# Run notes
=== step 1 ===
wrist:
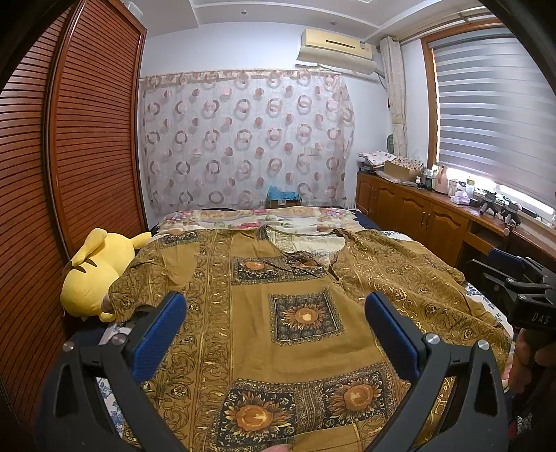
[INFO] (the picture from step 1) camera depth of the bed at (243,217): 1.4 m
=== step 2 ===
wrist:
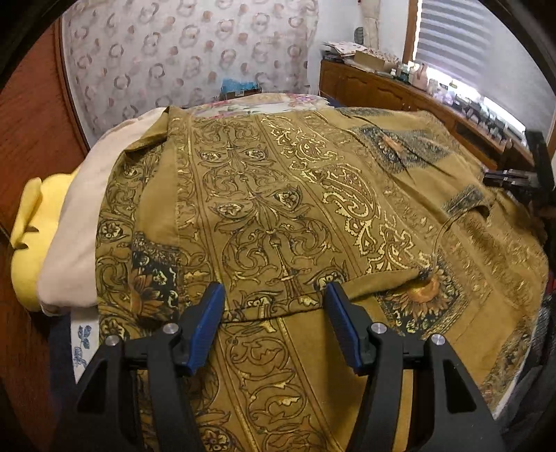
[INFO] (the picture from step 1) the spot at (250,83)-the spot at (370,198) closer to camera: the spot at (250,83)
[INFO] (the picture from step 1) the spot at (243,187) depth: 2.2 m
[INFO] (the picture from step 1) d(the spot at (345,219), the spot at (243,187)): 1.1 m
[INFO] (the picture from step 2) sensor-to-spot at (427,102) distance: 1.0 m
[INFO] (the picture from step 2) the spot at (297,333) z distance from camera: 0.1 m
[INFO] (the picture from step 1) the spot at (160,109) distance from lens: 1.7 m
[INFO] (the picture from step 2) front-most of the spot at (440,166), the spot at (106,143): the spot at (106,143)
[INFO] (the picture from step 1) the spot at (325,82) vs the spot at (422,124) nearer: the spot at (422,124)
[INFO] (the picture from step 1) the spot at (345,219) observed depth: 1.5 m
